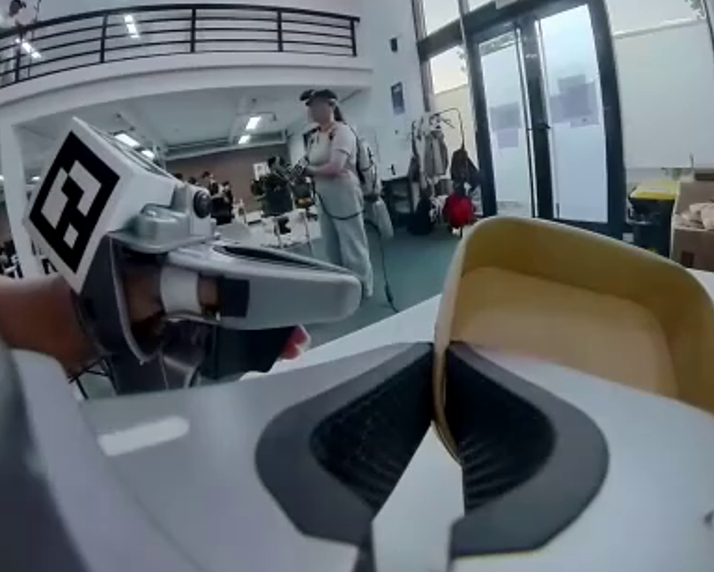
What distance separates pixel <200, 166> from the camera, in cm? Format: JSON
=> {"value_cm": 548.5}
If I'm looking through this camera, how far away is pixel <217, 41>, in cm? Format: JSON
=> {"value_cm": 290.3}
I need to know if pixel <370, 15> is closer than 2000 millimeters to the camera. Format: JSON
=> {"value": false}
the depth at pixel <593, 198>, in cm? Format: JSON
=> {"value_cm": 194.5}
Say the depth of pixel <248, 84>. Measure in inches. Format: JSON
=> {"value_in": 122.4}
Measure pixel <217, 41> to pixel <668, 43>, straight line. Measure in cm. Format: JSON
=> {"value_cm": 508.1}
